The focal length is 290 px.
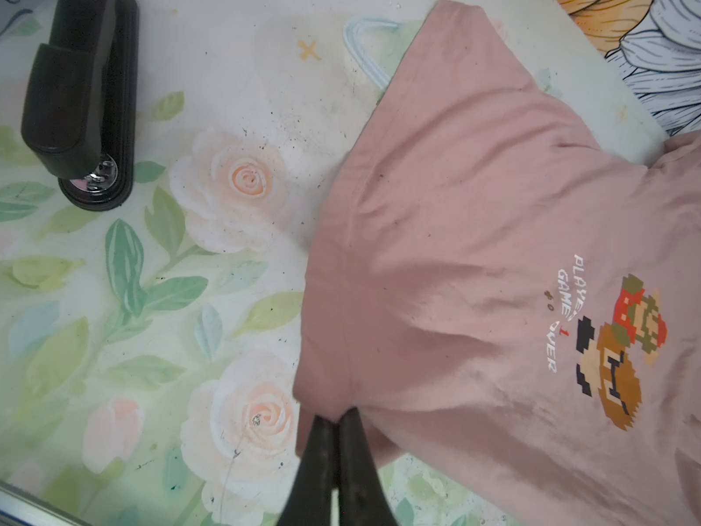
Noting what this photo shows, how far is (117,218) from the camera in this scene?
8.00 inches

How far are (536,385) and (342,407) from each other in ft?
0.908

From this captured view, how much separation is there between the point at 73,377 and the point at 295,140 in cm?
22.8

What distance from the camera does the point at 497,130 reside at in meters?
0.317

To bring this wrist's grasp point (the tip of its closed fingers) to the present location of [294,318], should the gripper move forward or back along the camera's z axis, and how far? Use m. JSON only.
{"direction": "forward", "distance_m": 0.146}

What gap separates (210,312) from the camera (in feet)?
0.720

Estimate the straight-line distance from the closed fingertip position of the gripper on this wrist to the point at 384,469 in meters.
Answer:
0.201

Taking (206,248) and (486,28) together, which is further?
(486,28)

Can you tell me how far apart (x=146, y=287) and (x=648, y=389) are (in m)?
0.523

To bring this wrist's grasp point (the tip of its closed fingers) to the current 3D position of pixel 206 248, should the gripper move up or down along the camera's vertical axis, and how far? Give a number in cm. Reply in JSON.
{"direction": "up", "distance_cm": 5.8}

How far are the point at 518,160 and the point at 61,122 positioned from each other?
0.376 meters

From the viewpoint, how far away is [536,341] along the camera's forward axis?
11.84 inches

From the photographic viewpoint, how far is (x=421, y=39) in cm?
31.4

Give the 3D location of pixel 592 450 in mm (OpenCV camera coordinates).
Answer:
(235, 171, 305)

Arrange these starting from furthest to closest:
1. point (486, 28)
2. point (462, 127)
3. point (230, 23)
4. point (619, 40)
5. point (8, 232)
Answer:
point (619, 40), point (486, 28), point (462, 127), point (230, 23), point (8, 232)

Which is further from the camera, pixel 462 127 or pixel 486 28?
pixel 486 28

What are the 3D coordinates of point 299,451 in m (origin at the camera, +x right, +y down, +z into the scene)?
(-0.028, 0.094, 0.160)

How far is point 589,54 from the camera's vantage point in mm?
429

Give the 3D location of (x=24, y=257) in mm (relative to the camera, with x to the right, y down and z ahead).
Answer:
(-214, -3, 182)

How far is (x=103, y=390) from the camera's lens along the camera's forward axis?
0.629 ft

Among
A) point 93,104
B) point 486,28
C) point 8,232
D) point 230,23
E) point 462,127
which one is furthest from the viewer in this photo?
point 486,28

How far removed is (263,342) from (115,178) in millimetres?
152

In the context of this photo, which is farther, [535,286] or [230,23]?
[535,286]

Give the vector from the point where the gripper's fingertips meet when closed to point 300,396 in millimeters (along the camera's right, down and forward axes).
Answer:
(-11, -7, 3)

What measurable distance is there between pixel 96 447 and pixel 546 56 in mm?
596

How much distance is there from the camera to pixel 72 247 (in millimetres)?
192

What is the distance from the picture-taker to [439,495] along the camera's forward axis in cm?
27.3
